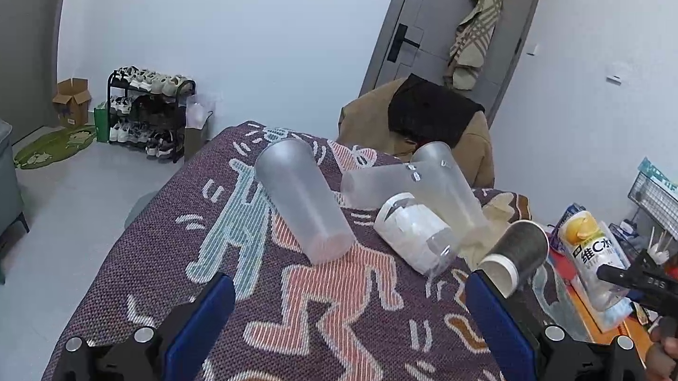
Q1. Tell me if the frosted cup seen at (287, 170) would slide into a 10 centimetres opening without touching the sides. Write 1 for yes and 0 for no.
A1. 1

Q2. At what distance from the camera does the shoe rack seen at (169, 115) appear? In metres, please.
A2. 1.54 metres

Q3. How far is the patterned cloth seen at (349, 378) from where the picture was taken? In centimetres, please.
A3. 21 centimetres

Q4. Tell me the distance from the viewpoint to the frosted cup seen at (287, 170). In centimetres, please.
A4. 35 centimetres

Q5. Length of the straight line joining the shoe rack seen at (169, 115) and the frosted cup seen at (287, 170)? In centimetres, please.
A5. 167 centimetres

